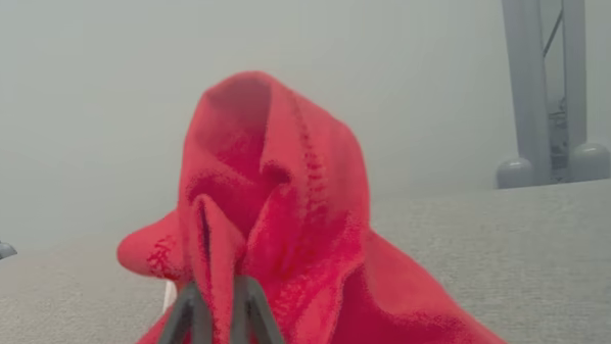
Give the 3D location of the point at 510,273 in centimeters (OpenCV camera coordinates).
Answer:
(11.1, 5.7, 29.7)

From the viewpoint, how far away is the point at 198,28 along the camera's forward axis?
0.68 meters

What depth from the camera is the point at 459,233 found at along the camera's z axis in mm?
350

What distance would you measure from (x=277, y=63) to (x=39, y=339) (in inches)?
17.61

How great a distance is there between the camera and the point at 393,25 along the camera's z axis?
2.061 feet

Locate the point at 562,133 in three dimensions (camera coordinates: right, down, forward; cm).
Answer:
(29.2, -4.1, 65.6)

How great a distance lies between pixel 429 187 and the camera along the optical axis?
708mm

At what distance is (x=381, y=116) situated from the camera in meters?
0.68

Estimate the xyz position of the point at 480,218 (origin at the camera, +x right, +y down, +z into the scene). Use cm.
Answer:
(11.5, 3.3, 36.2)

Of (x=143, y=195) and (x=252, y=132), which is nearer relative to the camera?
(x=252, y=132)

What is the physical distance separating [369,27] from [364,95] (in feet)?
0.27

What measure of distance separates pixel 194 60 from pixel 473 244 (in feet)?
1.60

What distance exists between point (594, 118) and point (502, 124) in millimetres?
92

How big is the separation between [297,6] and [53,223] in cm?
63.1

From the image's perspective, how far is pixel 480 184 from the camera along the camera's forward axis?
2.280 ft

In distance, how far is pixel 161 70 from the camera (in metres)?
0.72

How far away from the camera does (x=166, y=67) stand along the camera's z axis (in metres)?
0.72

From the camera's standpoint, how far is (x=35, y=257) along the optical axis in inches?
21.68

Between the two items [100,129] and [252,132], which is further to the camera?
[100,129]

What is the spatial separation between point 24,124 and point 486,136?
0.72 m
